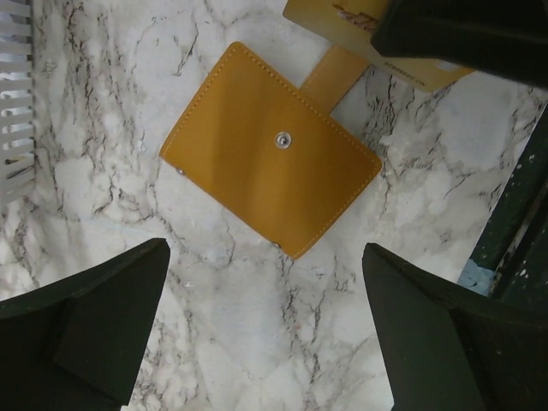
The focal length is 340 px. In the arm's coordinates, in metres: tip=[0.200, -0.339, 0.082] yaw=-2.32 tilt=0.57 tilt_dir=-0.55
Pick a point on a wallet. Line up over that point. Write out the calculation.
Wallet: at (255, 140)
Spot straight below the gripper: (276, 214)
Error right in the picture ≈ -0.011 m
Error up in the picture ≈ 0.043 m
Picture right, in the arm's axes = (cos(yaw), sin(yaw)) = (cos(-2.32), sin(-2.32)) = (-0.681, -0.732)
Picture up, in the arm's axes = (-sin(yaw), cos(yaw)) = (0.732, -0.681)
Move = error right · picture right + error up · picture up = -0.011 · (-0.681, -0.732) + 0.043 · (0.732, -0.681) = (0.039, -0.021) m
Target = tip + move = (0.200, -0.339) + (0.039, -0.021) = (0.239, -0.360) m
Distance to move = √(0.039² + (-0.021)²) = 0.044 m
Lined up already (within 0.02 m)? 0.044 ≥ 0.02, so no
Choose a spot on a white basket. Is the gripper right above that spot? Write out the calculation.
White basket: at (15, 29)
Spot straight below the gripper: (276, 214)
Error right in the picture ≈ -0.139 m
Error up in the picture ≈ 0.101 m
Picture right, in the arm's axes = (cos(yaw), sin(yaw)) = (cos(-2.32), sin(-2.32)) = (-0.681, -0.732)
Picture up, in the arm's axes = (-sin(yaw), cos(yaw)) = (0.732, -0.681)
Move = error right · picture right + error up · picture up = -0.139 · (-0.681, -0.732) + 0.101 · (0.732, -0.681) = (0.169, 0.033) m
Target = tip + move = (0.200, -0.339) + (0.169, 0.033) = (0.369, -0.306) m
Distance to move = √(0.169² + 0.033²) = 0.172 m
Lined up (within 0.02 m)? 0.172 ≥ 0.02, so no
